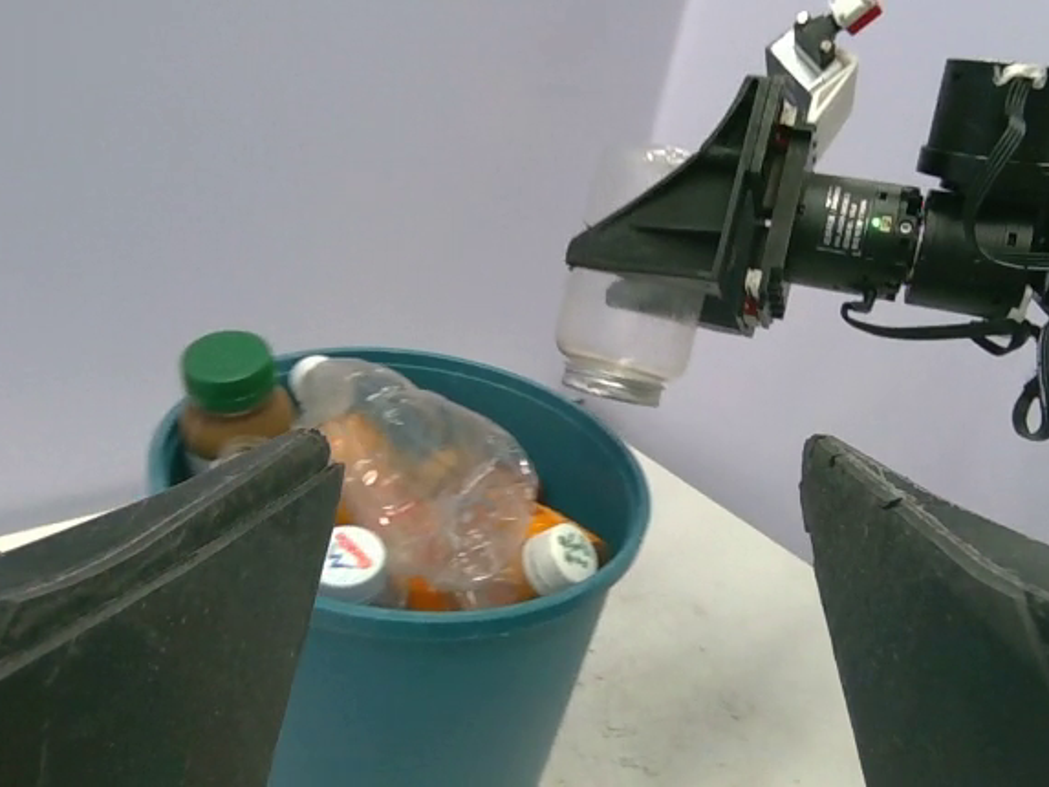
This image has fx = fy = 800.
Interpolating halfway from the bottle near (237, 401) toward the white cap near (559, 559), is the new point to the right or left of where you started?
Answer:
Right
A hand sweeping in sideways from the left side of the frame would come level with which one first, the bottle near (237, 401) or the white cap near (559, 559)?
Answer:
The bottle
